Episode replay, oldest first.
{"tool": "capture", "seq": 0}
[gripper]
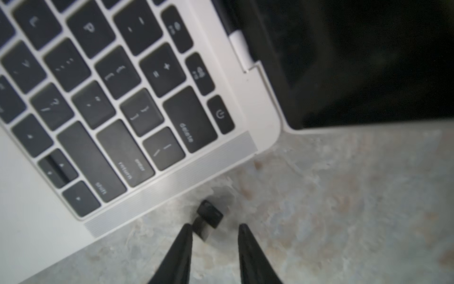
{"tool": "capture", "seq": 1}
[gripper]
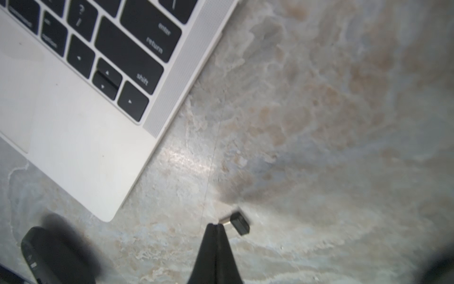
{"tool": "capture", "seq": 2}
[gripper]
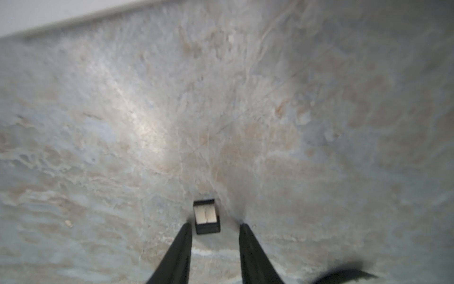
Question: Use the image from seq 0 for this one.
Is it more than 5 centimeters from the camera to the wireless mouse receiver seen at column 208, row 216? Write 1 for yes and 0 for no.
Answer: 1

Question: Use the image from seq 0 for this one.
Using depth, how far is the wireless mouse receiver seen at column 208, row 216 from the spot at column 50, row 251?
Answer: About 10.0 centimeters.

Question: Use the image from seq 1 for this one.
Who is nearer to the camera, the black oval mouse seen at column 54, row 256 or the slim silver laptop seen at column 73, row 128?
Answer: Closer: the slim silver laptop

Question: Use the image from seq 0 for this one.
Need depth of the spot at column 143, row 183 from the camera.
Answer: Close to 8.7 centimeters.

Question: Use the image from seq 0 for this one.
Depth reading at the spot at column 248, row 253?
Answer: About 7.1 centimeters from the camera.

